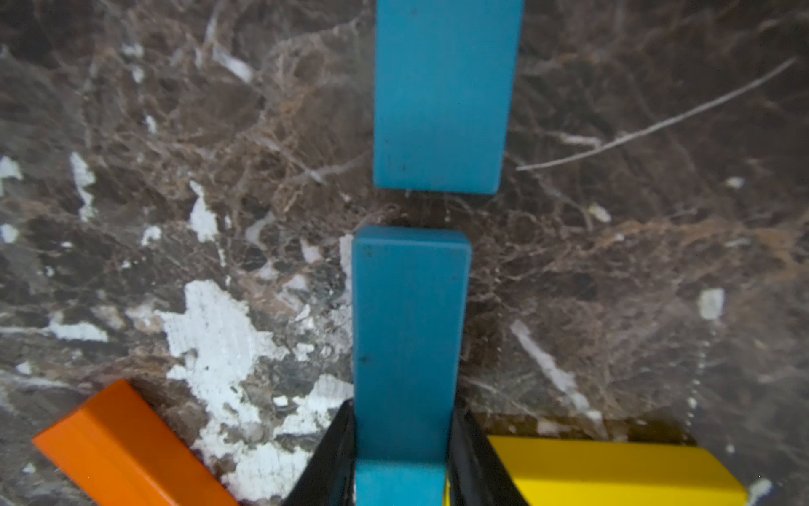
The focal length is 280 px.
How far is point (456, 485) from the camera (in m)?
0.08
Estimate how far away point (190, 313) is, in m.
0.10
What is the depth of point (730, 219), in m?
0.08
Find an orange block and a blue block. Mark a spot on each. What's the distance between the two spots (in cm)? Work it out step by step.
Orange block: pixel (113, 447), depth ≈ 9.6 cm
Blue block: pixel (445, 43), depth ≈ 5.7 cm
Gap in the image plane ≈ 14.6 cm
Depth gap = 9.6 - 5.7 = 3.9 cm
Total distance = √(gap in the image plane² + depth gap²) = √(14.6² + 3.9²) = 15.1 cm
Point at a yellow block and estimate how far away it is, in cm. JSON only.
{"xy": [571, 473], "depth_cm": 8.9}
